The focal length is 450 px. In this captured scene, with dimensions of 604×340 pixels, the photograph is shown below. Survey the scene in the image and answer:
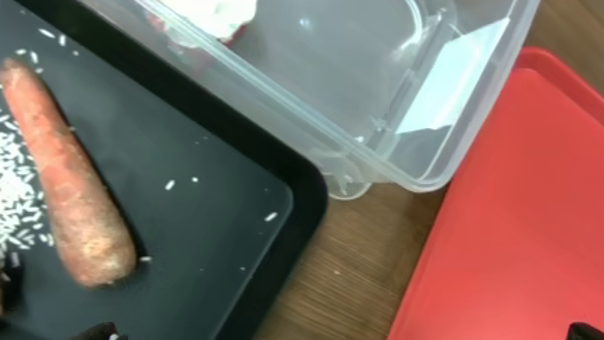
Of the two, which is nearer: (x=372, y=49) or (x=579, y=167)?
(x=372, y=49)

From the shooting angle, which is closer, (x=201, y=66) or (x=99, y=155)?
(x=201, y=66)

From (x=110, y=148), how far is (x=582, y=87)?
15.07 inches

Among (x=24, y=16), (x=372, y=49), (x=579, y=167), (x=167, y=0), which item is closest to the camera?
(x=167, y=0)

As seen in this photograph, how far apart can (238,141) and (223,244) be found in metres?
0.07

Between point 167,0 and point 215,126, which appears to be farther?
point 215,126

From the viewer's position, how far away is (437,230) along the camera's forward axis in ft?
1.11

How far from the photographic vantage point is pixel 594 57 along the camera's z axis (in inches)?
16.36

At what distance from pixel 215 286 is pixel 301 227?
65mm

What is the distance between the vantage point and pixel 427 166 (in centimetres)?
23.6

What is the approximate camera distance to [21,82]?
250mm

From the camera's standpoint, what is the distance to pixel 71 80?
0.897 ft

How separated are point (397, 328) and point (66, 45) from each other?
0.28 meters

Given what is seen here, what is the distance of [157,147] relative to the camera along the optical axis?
28.4 cm

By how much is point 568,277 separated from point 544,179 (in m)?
0.09

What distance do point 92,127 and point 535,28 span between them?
36.8 centimetres

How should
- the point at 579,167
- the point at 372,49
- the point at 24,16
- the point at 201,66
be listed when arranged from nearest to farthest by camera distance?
the point at 201,66 → the point at 24,16 → the point at 372,49 → the point at 579,167

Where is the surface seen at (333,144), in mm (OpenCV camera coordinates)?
(15, -12, 216)

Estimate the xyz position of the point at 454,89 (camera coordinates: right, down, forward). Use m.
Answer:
(0.094, -0.049, 0.273)

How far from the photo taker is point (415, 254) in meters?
0.33

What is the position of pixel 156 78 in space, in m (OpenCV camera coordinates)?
(-0.083, -0.053, 0.272)

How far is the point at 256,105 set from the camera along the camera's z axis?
8.91 inches

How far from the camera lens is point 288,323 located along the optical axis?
0.981 ft
